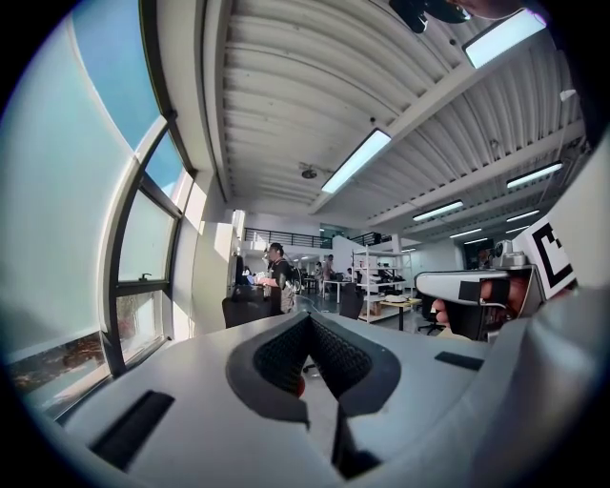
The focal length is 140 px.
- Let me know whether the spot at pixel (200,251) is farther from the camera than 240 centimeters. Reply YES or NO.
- NO
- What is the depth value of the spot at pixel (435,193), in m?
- Estimated at 2.154 meters.
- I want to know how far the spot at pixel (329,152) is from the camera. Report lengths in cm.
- 170.4 centimeters from the camera.
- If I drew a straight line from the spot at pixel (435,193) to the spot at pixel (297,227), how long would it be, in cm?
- 410.1 centimeters or so.
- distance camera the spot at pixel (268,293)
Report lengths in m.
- It's 1.769 meters away.
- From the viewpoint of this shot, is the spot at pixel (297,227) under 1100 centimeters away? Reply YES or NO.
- YES
